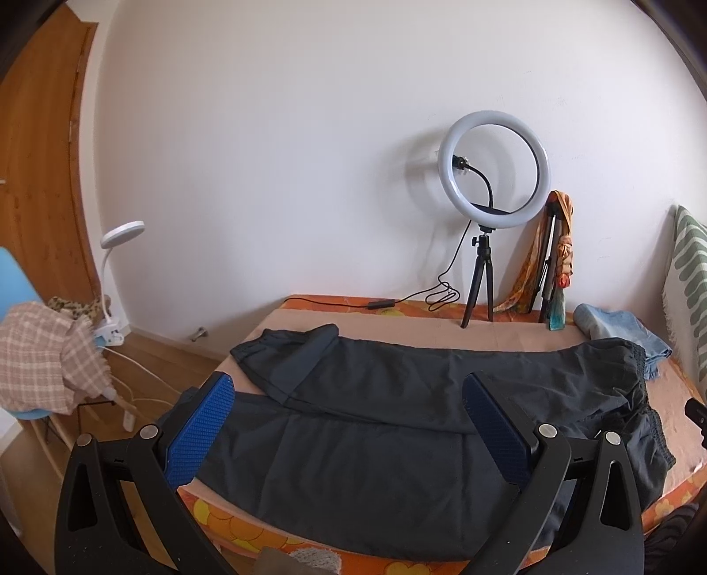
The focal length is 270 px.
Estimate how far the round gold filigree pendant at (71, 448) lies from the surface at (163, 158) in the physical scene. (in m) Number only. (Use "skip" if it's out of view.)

skip

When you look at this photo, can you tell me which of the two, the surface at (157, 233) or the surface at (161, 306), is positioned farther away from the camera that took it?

surface at (161, 306)

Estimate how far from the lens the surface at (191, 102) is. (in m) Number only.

0.615

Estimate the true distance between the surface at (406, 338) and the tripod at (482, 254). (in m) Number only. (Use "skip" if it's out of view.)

0.248

